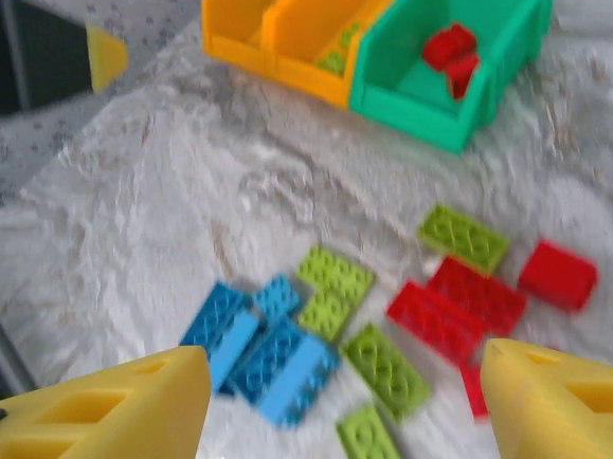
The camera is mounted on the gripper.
Question: Judging by the image, how wide do you think the lime green brick at x=448, y=232 is?
a. 0.6 inches
b. 0.1 inches
c. 1.3 inches
d. 0.3 inches
Answer: c

Question: Find the distance between the lime green brick at x=448, y=232 and the small red lego at x=452, y=41.
a. 3.6 inches
b. 5.5 inches
c. 8.2 inches
Answer: c

Question: Which lies at a shorter distance from the camera: the lime green brick at x=448, y=232 or the small red lego at x=452, y=41?
a. the small red lego
b. the lime green brick
Answer: b

Question: How much length does the lime green brick at x=448, y=232 have?
a. 2.5 inches
b. 4.2 inches
Answer: a

